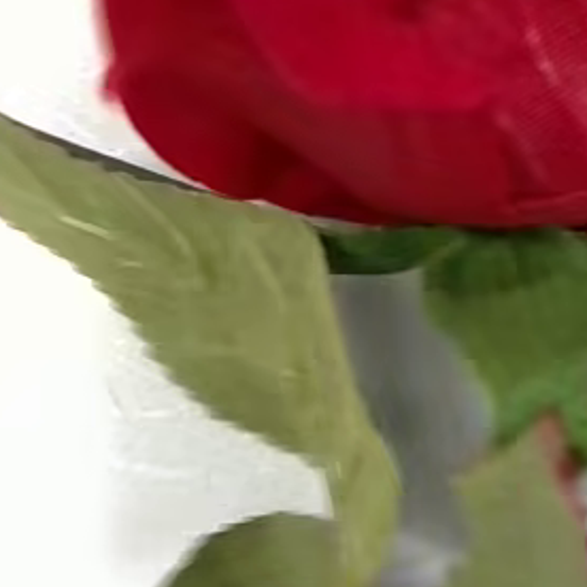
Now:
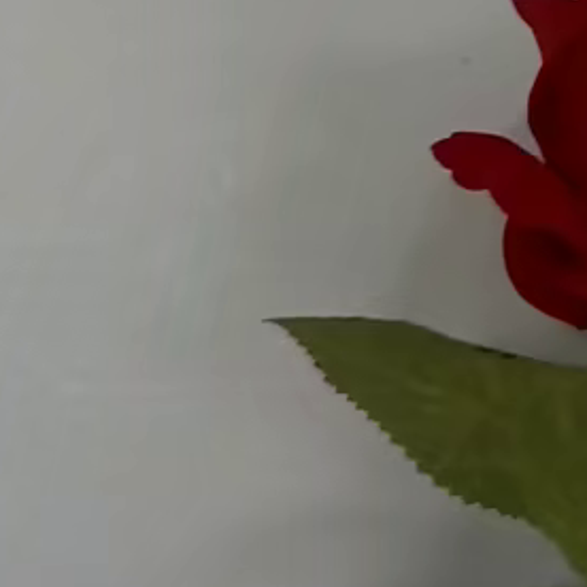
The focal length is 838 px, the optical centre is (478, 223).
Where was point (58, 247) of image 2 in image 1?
out of view
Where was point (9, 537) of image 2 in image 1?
out of view
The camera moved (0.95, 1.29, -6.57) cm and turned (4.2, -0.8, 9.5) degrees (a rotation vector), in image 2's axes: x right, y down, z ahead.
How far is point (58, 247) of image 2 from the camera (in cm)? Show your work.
Match in image 1: out of view, so can't triangulate
Estimated depth: about 17.4 cm
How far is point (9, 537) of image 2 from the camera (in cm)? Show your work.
Match in image 1: out of view, so can't triangulate
Estimated depth: about 16.7 cm
